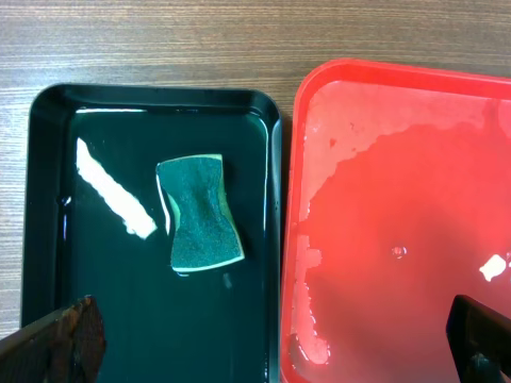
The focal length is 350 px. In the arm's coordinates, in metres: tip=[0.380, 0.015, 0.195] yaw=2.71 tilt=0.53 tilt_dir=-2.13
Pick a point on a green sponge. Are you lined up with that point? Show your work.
Green sponge: at (205, 243)
Spot straight below the gripper: (258, 247)
Offset right in the picture ~ -0.041 m
Offset up in the picture ~ 0.005 m
Picture right, in the arm's axes = (cos(yaw), sin(yaw)) = (cos(2.71), sin(2.71)) = (-0.908, 0.418)
Picture up, in the arm's axes = (-sin(yaw), cos(yaw)) = (-0.418, -0.908)
Move = offset right * picture right + offset up * picture up = -0.041 * (-0.908, 0.418) + 0.005 * (-0.418, -0.908) = (0.035, -0.022) m
New position = tip + move = (0.380, 0.015) + (0.035, -0.022) = (0.415, -0.007) m
Length of the move = sqrt(0.035**2 + (-0.022)**2) = 0.041 m
Lined up (within 0.02 m)? 0.041 >= 0.02, so no
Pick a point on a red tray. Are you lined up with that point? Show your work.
Red tray: at (451, 201)
Spot straight below the gripper: (258, 247)
Offset right in the picture ~ 0.179 m
Offset up in the picture ~ 0.043 m
Picture right, in the arm's axes = (cos(yaw), sin(yaw)) = (cos(2.71), sin(2.71)) = (-0.908, 0.418)
Picture up, in the arm's axes = (-sin(yaw), cos(yaw)) = (-0.418, -0.908)
Move = offset right * picture right + offset up * picture up = 0.179 * (-0.908, 0.418) + 0.043 * (-0.418, -0.908) = (-0.181, 0.036) m
New position = tip + move = (0.380, 0.015) + (-0.181, 0.036) = (0.199, 0.051) m
Length of the move = sqrt((-0.181)**2 + 0.036**2) = 0.185 m
Lined up (within 0.02 m)? 0.185 >= 0.02, so no
